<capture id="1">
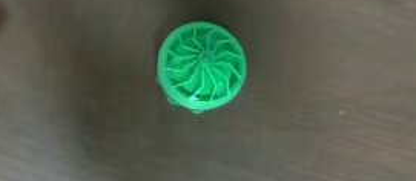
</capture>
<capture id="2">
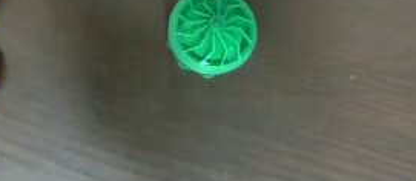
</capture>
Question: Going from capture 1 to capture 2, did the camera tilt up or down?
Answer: down

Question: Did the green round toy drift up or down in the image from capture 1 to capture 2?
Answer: up

